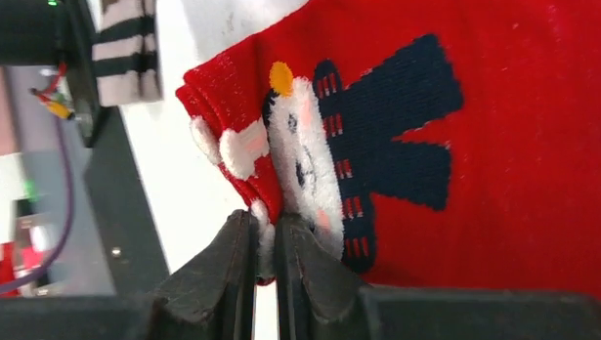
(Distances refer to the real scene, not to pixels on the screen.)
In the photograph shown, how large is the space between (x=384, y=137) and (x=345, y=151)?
0.045 feet

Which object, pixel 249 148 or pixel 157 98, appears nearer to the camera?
pixel 249 148

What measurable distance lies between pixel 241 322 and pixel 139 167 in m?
0.202

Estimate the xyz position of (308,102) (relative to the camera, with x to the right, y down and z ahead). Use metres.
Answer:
(0.002, -0.020, 0.127)

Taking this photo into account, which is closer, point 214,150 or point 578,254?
point 578,254

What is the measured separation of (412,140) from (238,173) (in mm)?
55

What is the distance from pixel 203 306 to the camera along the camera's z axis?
6.6 cm

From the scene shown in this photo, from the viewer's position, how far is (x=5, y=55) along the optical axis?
11.70 inches

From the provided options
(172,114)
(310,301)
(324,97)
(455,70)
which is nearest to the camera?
(310,301)

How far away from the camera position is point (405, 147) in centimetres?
10.4

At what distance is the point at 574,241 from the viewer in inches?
3.19

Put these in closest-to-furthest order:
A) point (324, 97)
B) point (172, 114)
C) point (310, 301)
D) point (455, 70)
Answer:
point (310, 301) → point (455, 70) → point (324, 97) → point (172, 114)

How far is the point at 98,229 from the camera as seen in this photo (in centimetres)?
37.6

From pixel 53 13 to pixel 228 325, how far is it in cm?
32.9

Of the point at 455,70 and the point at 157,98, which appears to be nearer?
the point at 455,70

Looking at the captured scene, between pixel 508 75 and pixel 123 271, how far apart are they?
322 millimetres

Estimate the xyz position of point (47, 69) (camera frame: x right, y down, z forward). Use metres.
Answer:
(-0.233, -0.092, 0.373)

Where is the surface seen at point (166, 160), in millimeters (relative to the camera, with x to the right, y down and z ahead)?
(-76, -5, 236)

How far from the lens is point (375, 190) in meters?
0.112

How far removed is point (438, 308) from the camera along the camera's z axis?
33 millimetres

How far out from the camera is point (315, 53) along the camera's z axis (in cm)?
12.3

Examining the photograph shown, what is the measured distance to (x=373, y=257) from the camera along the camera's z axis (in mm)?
115

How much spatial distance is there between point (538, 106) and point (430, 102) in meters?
0.022
